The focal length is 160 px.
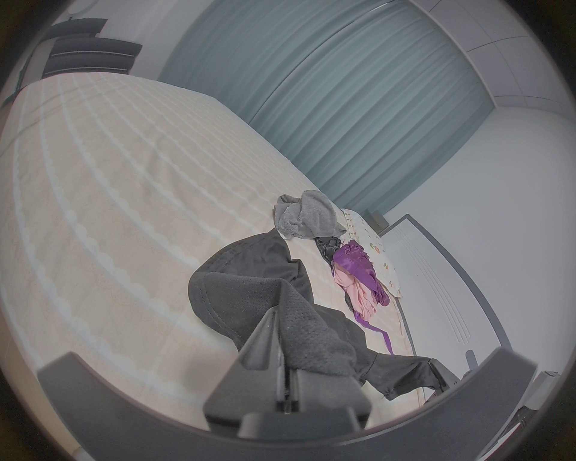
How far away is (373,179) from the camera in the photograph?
55.84 inches

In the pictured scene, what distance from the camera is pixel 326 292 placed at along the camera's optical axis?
0.384m

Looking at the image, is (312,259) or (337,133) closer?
(312,259)

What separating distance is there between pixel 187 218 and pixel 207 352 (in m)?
0.204

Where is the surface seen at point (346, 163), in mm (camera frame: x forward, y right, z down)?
(1391, 579, -654)

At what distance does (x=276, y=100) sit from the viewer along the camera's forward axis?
47.61 inches

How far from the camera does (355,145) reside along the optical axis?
4.237ft

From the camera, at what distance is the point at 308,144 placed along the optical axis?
1.373m

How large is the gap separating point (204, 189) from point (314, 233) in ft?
1.119

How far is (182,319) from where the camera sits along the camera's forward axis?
0.482ft

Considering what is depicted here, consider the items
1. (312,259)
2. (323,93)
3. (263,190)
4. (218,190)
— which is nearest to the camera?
(218,190)

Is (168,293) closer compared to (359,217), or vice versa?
(168,293)

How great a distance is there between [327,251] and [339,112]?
4.500 feet

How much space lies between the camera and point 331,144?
1.334 metres

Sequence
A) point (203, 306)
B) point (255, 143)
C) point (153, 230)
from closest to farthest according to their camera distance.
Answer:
point (203, 306) → point (153, 230) → point (255, 143)

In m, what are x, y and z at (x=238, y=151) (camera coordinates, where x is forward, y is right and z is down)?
(0.571, -0.195, -0.317)

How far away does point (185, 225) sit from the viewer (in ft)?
0.740

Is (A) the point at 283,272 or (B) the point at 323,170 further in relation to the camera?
(B) the point at 323,170

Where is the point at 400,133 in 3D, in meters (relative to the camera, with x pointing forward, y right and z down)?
(1.129, 1.089, -0.927)

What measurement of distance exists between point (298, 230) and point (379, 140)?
1.446 meters

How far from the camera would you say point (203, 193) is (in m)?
0.297

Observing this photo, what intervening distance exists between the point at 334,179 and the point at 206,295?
5.156 feet

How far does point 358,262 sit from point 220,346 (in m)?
0.422
